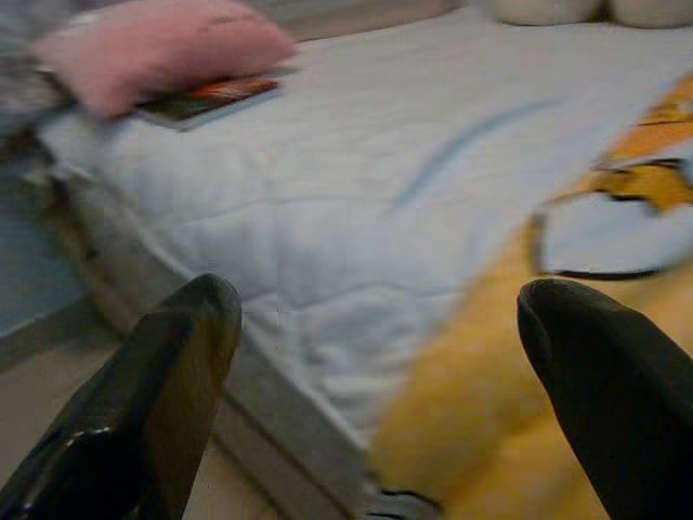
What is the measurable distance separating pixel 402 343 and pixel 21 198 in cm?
102.9

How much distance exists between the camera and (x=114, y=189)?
2.048ft

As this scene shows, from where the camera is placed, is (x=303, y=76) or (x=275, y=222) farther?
(x=303, y=76)

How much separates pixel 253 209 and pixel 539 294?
1.195ft

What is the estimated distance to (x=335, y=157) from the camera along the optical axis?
1.559ft

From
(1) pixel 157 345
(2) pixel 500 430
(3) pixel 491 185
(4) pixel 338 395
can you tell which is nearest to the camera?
(1) pixel 157 345

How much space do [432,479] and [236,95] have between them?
62.8 cm

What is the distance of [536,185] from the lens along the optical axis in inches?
14.82

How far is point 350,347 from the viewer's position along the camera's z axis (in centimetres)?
30.1

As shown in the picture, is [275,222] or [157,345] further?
[275,222]

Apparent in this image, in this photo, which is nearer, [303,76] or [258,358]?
[258,358]

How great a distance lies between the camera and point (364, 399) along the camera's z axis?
0.280m

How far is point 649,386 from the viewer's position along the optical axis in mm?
63

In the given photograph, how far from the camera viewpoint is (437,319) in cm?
28.3

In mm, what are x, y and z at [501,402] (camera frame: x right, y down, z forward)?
(81, 75, 230)

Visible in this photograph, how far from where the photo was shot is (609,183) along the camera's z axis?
33.7 cm

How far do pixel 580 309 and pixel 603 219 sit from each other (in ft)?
0.857

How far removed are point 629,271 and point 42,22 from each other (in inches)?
41.47

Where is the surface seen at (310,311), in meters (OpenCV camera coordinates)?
(-0.029, 0.042, 0.345)

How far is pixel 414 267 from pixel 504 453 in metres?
0.137

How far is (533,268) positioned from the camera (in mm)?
280

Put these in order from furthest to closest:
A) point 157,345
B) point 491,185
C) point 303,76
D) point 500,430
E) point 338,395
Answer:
point 303,76, point 491,185, point 338,395, point 500,430, point 157,345

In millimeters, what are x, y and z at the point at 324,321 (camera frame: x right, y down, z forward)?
(-17, 47, 330)
